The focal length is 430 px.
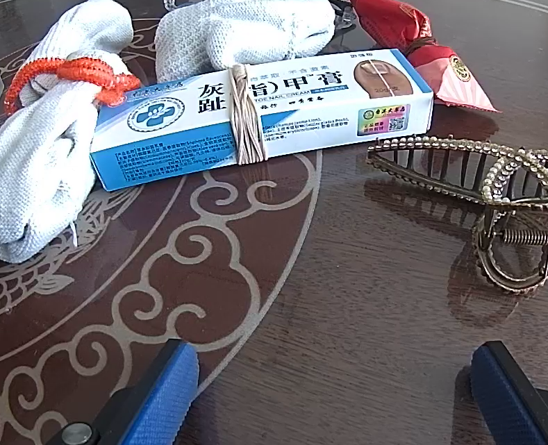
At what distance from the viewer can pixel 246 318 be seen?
0.430ft

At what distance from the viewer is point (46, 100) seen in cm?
15.4

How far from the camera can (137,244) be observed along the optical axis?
6.07 inches

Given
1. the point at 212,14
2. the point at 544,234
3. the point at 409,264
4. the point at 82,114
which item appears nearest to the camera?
the point at 544,234

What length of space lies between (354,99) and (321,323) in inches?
3.40

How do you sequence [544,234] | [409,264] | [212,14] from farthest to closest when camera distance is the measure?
[212,14] → [409,264] → [544,234]

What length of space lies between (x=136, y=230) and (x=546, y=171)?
14.8 centimetres

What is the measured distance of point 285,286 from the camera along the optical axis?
0.449 feet

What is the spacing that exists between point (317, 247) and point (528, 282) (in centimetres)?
7.2

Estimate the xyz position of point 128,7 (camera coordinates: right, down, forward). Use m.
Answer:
(-0.132, -0.185, 0.322)

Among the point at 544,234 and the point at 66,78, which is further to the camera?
the point at 66,78

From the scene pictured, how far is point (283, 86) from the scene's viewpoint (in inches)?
6.59

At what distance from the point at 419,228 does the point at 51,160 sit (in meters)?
0.136

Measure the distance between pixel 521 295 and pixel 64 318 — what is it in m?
0.159

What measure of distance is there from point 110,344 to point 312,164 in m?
0.103

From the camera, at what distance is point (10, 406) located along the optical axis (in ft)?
0.384

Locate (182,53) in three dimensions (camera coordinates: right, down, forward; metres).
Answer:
(-0.045, -0.079, 0.187)

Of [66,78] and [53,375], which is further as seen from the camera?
[66,78]

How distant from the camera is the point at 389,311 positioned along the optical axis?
0.414ft

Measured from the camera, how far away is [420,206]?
5.95 inches

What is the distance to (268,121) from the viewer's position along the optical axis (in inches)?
6.24

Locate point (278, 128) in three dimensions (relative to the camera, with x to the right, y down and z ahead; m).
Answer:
(0.001, -0.036, 0.162)

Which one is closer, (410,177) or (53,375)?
(53,375)
